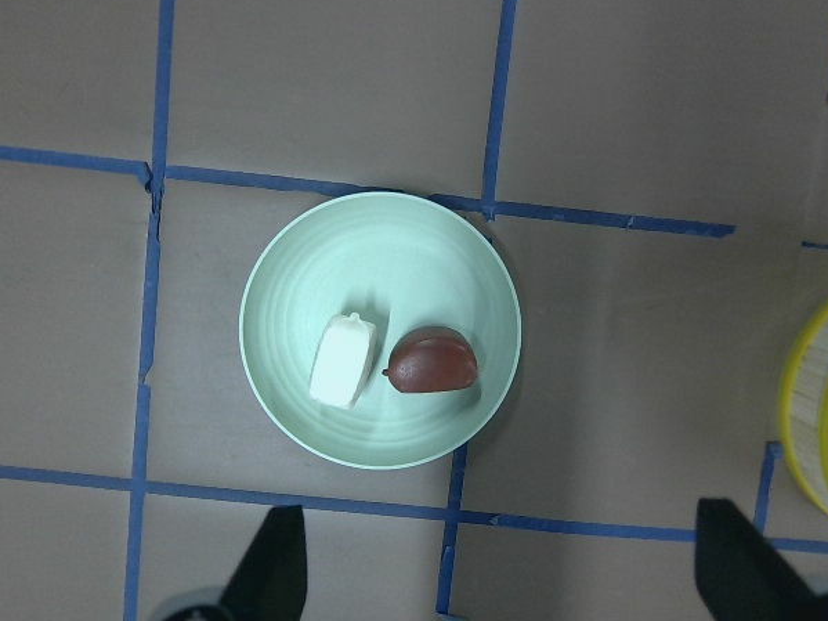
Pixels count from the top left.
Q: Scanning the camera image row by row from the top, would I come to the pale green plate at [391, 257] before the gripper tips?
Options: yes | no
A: yes
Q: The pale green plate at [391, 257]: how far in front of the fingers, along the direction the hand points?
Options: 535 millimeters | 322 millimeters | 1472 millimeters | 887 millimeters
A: 322 millimeters
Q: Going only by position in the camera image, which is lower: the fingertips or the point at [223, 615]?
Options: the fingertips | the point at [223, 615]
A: the point at [223, 615]
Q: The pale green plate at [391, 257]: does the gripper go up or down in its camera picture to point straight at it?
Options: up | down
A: up
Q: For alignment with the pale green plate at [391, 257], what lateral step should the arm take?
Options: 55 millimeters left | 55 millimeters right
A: 55 millimeters left
